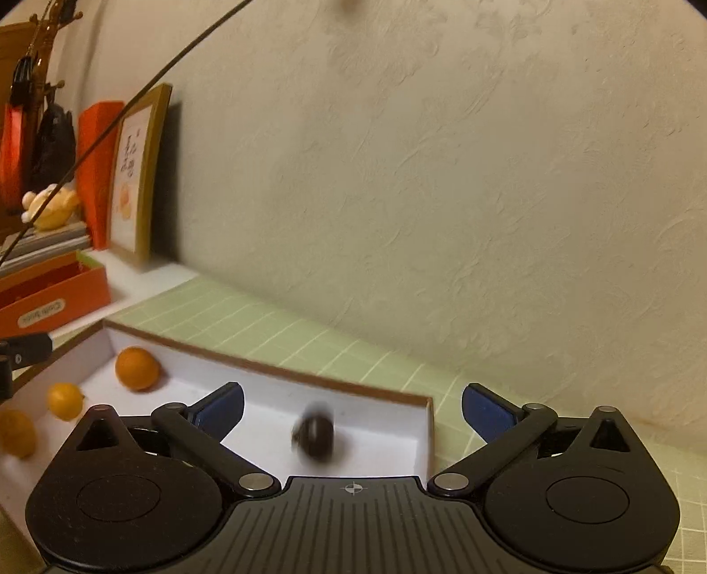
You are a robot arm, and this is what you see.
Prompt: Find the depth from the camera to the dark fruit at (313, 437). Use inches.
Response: The depth of the dark fruit at (313, 437) is 8.1 inches.

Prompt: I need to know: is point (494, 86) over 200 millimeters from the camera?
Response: Yes

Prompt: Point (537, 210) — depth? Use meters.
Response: The distance between the lens and point (537, 210) is 0.261 meters.

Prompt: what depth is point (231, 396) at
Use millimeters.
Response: The camera is separated from point (231, 396) by 111 millimeters.

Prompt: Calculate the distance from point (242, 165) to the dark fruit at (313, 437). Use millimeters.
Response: The direct distance between point (242, 165) and the dark fruit at (313, 437) works out to 381 millimeters.

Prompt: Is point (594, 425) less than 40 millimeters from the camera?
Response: No

